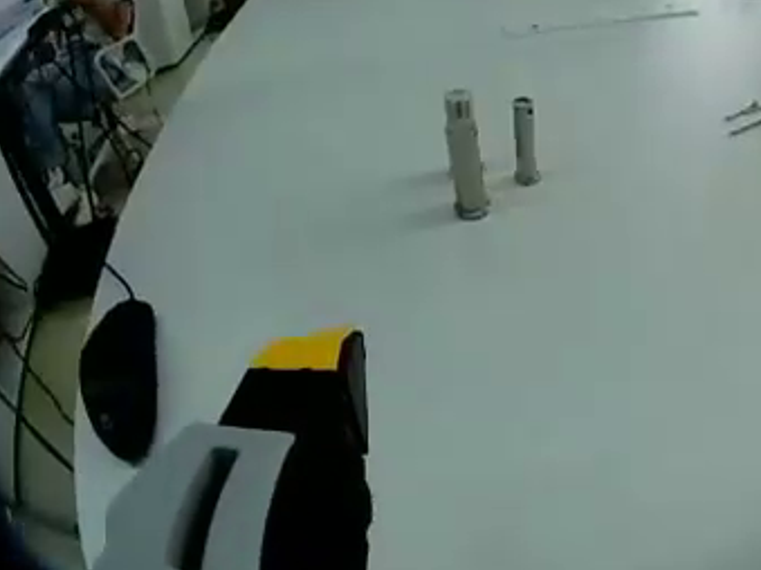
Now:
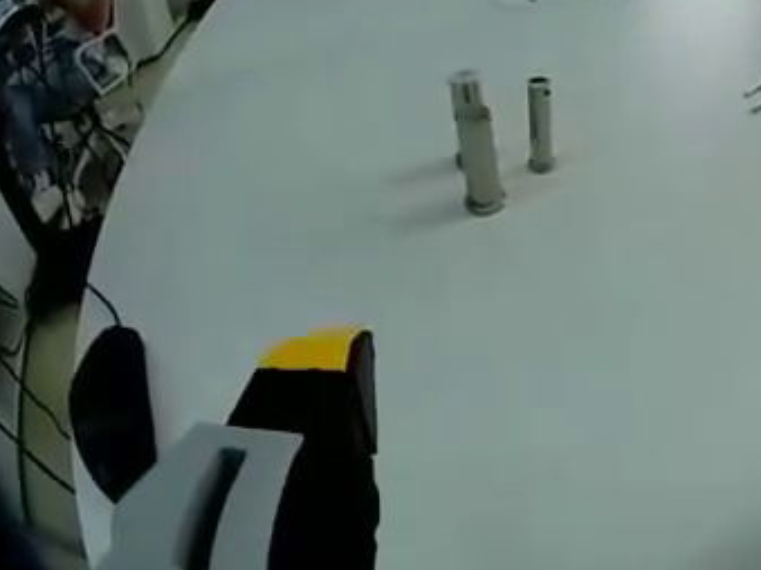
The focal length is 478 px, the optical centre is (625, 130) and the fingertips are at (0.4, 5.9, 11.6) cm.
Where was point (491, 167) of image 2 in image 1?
[477, 177]
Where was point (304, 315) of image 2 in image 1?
[305, 314]
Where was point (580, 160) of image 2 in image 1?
[564, 175]
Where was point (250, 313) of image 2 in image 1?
[255, 299]
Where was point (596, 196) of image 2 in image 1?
[586, 208]
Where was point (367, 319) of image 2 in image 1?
[358, 321]
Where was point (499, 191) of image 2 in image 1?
[484, 200]
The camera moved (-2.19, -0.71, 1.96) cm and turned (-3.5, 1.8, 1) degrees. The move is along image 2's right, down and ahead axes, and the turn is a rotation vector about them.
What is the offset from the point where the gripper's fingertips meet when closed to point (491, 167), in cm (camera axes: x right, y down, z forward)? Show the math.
Same point in image 1: (477, 177)
Lens distortion: small
With the camera's turn undone = (477, 177) rotated by (3.5, -1.8, -1) degrees = (462, 151)
Parallax in x = 462 - 491 = -29 px
Pixels from centre = 462 - 625 = -163 px
Depth = (focal length × move right - pixels from centre × move ahead) / parallax = (478 × (-2.19) - (-163) × 1.96) / (-29) = (-1046.82 - (-319.48)) / (-29) = -727.34 / (-29) = 25.1 cm
Right of the camera ≈ -7.3 cm
Down from the camera ≈ 2.0 cm
From the fingertips = (right, down, depth) - fingertips = (-7.3, 2.0, 25.1) - (0.4, 5.9, 11.6) = (-7.7, -3.9, 13.5) cm
Between the fingers? no
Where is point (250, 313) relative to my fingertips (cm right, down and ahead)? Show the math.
Same point in image 1: (255, 299)
Lens distortion: significant, but it mostly cancels in the depth
With the camera's turn undone = (255, 299) rotated by (3.5, -1.8, -1) degrees = (241, 277)
Parallax in y = 277 - 313 = -36 px
Pixels from centre = 277 - 130 = 147 px
Depth = (focal length × move down - pixels from centre × move ahead) / parallax = (478 × (-0.71) - 147 × 1.96) / (-36) = (-339.38 - 288.12) / (-36) = -627.5 / (-36) = 17.4 cm
Right of the camera ≈ -19.2 cm
Down from the camera ≈ 9.4 cm
From the fingertips = (right, down, depth) - fingertips = (-19.2, 9.4, 17.4) - (0.4, 5.9, 11.6) = (-19.6, 3.5, 5.8) cm
Between the fingers? no
